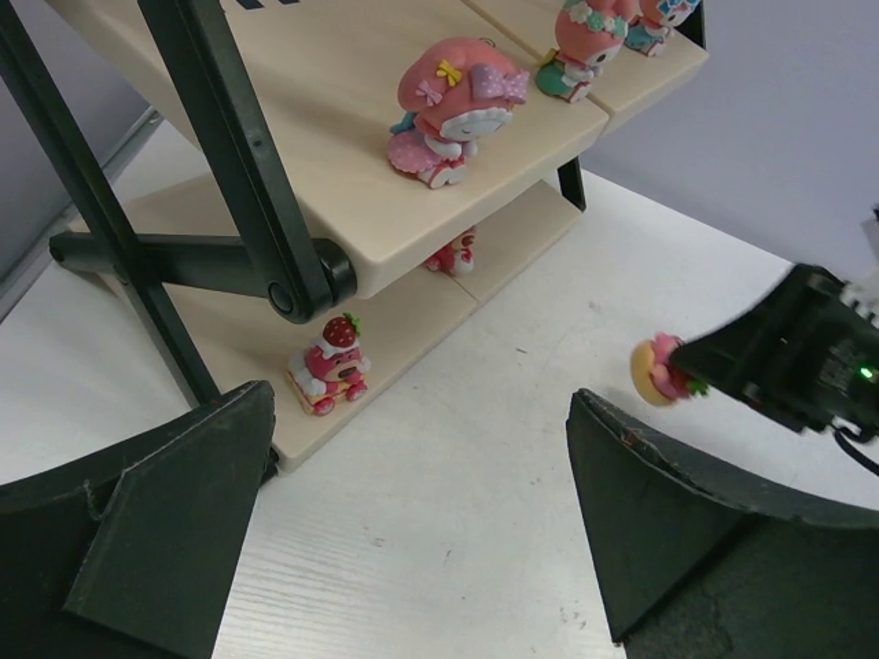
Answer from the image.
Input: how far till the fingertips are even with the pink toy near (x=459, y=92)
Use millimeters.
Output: 93 mm
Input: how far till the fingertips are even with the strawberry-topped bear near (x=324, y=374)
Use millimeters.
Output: 123 mm
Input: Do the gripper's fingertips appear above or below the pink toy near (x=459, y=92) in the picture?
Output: below
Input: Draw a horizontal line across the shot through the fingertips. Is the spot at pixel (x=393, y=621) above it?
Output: no
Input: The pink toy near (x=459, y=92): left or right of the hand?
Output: right
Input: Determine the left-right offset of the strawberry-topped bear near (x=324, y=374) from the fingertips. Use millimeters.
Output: left 70 mm
